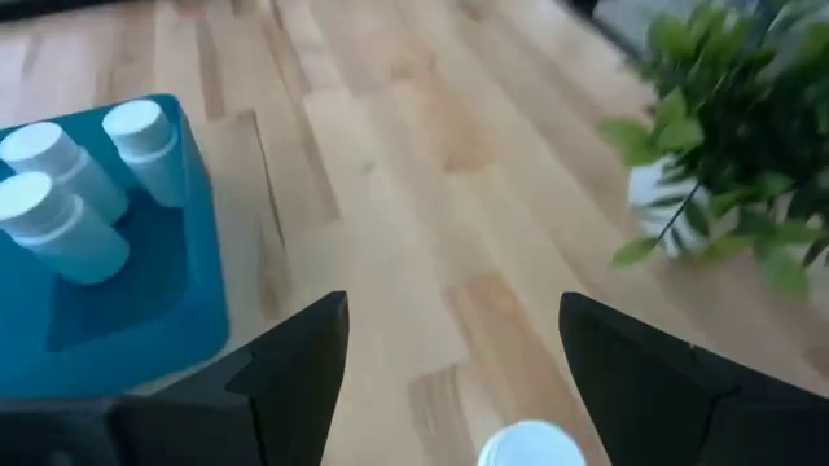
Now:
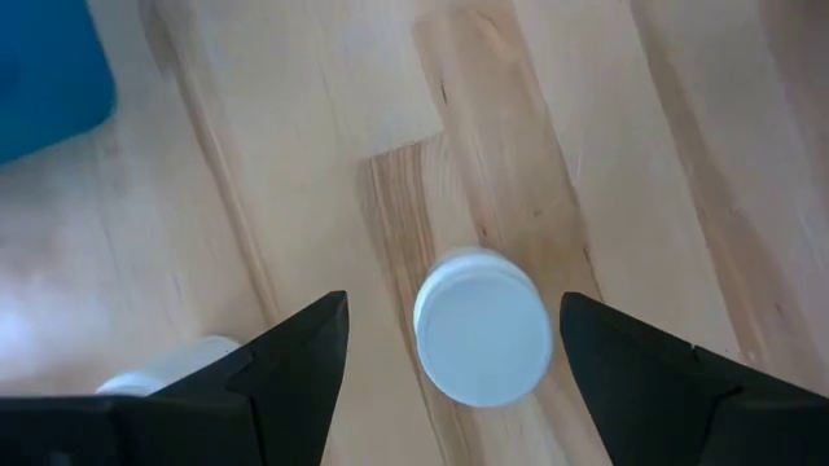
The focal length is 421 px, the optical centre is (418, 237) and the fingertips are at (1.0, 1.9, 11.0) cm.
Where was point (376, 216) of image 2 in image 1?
[425, 426]
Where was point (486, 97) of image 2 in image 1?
[498, 333]
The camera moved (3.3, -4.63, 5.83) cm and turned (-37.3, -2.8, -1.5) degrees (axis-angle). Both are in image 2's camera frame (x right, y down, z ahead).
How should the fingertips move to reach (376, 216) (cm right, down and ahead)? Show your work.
Same point in image 1: (425, 426)
Lens distortion: small
With the camera's turn undone = (425, 426) rotated by (37.3, 2.8, 1.5) degrees = (444, 139)
Parallax in y = 139 - 216 = -77 px
Pixels from centre = 139 - 237 = -98 px
Depth = (focal length × move down - pixels from centre × move ahead) / parallax = (421 × (-4.63) - (-98) × 5.83) / (-77) = (-1949.23 - (-571.34)) / (-77) = -1377.89 / (-77) = 17.9 cm
Right of the camera = (x - centre x) × depth / focal length = (376 - 418) × 17.9 / 421 = -1.8 cm
Down from the camera = (y - centre y) × depth / focal length = (216 - 237) × 17.9 / 421 = -0.9 cm
From the fingertips = (right, down, depth) - fingertips = (-1.8, -0.9, 17.9) - (1.0, 1.9, 11.0) = (-2.8, -2.8, 6.9) cm
Between the fingers? no
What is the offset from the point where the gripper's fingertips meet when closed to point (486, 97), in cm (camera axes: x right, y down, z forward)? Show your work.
Same point in image 1: (498, 333)
Lens distortion: small
With the camera's turn undone = (498, 333) rotated by (37.3, 2.8, 1.5) degrees = (528, 48)
Parallax in y = 48 - 97 = -49 px
Pixels from centre = 48 - 237 = -189 px
Depth = (focal length × move down - pixels from centre × move ahead) / parallax = (421 × (-4.63) - (-189) × 5.83) / (-49) = (-1949.23 - (-1101.87)) / (-49) = -847.36 / (-49) = 17.3 cm
Right of the camera = (x - centre x) × depth / focal length = (486 - 418) × 17.3 / 421 = 2.8 cm
Down from the camera = (y - centre y) × depth / focal length = (97 - 237) × 17.3 / 421 = -5.8 cm
From the fingertips = (right, down, depth) - fingertips = (2.8, -5.8, 17.3) - (1.0, 1.9, 11.0) = (1.8, -7.7, 6.3) cm
Between the fingers? no
